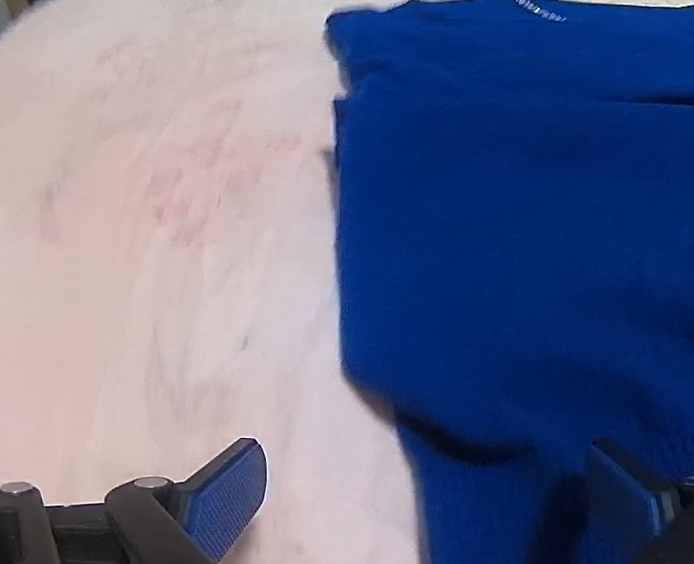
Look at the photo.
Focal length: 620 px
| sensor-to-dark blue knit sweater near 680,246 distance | 22.1 cm |
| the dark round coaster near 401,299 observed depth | No dark round coaster visible |
